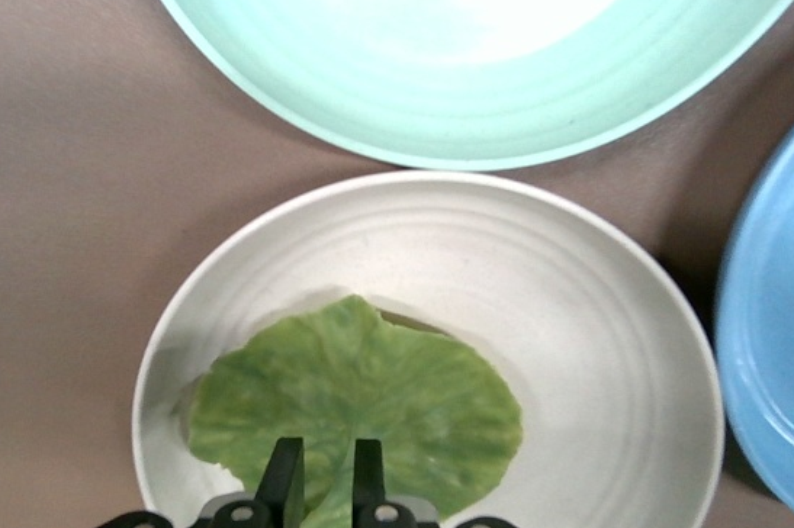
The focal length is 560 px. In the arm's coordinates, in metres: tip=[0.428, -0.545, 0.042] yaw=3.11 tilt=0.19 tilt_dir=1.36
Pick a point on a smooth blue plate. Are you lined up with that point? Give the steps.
Smooth blue plate: at (770, 311)
Going straight down, the gripper lands at: (337, 426)
Offset right in the picture ≈ 0.146 m
Offset up in the picture ≈ 0.041 m
Picture right, in the arm's axes = (cos(yaw), sin(yaw)) = (cos(3.11), sin(3.11)) = (-1.000, 0.032)
Picture up, in the arm's axes = (-sin(yaw), cos(yaw)) = (-0.032, -1.000)
Move = offset right · picture right + offset up · picture up = 0.146 · (-1.000, 0.032) + 0.041 · (-0.032, -1.000) = (-0.147, -0.036) m
New position = tip + move = (0.428, -0.545) + (-0.147, -0.036) = (0.281, -0.581) m
Length of the move = √((-0.147)² + (-0.036)²) = 0.151 m
Lined up (within 0.02 m)? 0.151 ≥ 0.02, so no
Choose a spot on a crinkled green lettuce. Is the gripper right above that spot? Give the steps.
Crinkled green lettuce: at (334, 376)
Going straight down, the gripper lands at: (337, 426)
Offset right in the picture ≈ -0.001 m
Offset up in the picture ≈ 0.020 m
Picture right, in the arm's axes = (cos(yaw), sin(yaw)) = (cos(3.11), sin(3.11)) = (-1.000, 0.032)
Picture up, in the arm's axes = (-sin(yaw), cos(yaw)) = (-0.032, -1.000)
Move = offset right · picture right + offset up · picture up = -0.001 · (-1.000, 0.032) + 0.020 · (-0.032, -1.000) = (0.000, -0.020) m
New position = tip + move = (0.428, -0.545) + (0.000, -0.020) = (0.428, -0.565) m
Length of the move = √(0.000² + (-0.020)²) = 0.02000 m
Lined up (within 0.02 m)? 0.02000 ≥ 0.02, so no
